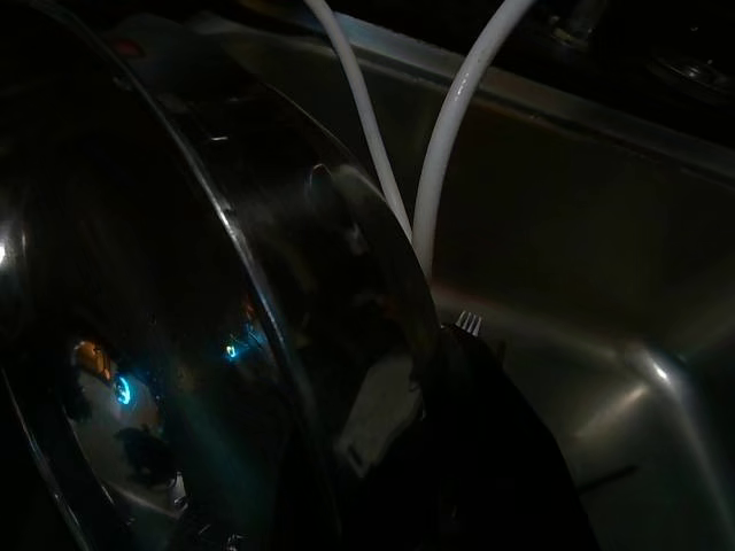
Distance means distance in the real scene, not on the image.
Query: dist the point at (334, 18) to the point at (696, 374)? No need to be exact. Tell me briefly.
Result: Just about 17 inches.
Query: How far does the camera sit from the point at (574, 157)? No need to be exact. Tell me briefly.
Result: About 14 inches from the camera.
Query: I need to know which is nearer the camera, the point at (714, 300) or the point at (334, 18). Tell me briefly.
Result: Going with the point at (334, 18).
Query: Need to know the nearer one: the point at (544, 36) or the point at (687, 393). Answer in a sentence.
Result: The closer one is the point at (544, 36).
Query: Distance of the point at (696, 374) from the lens? No need to be exact. Answer in a sentence.
Result: The point at (696, 374) sits about 16 inches away.
Query: Depth estimate for the point at (699, 313), please. No need to be exact. Tell me briefly.
Result: 15 inches, roughly.
